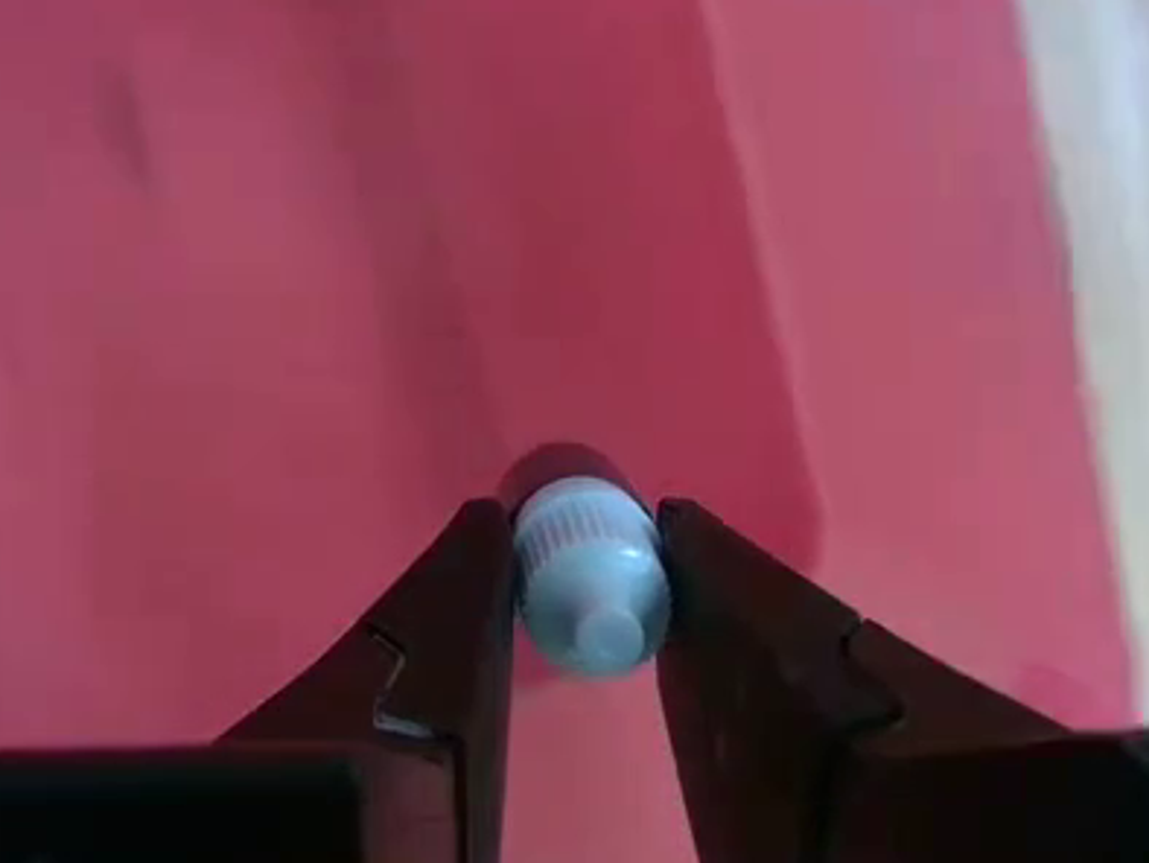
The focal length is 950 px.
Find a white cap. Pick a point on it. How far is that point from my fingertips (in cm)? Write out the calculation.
Where the fingertips would meet: pixel (600, 560), depth ≈ 10.9 cm
White cap: pixel (593, 584), depth ≈ 9.2 cm
Forward = object depth - fingertip depth = 9.2 - 10.9 = -1.7 cm
Right of the fingertips ≈ -0.2 cm
Down from the fingertips ≈ 0.0 cm
Straight-line distance = sqrt(forward^2 + right^2 + down^2) = sqrt((-1.7)^2 + (-0.2)^2 + 0.0^2) = 1.7 cm
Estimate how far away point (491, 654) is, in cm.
7.3
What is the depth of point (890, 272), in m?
0.174
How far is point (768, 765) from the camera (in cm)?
6.9
